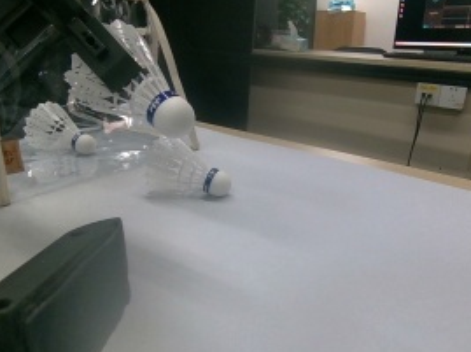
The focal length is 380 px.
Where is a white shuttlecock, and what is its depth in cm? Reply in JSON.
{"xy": [51, 132], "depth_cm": 38.6}
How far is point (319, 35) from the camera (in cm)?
266.1
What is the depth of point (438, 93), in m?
1.19
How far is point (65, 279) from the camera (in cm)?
6.2
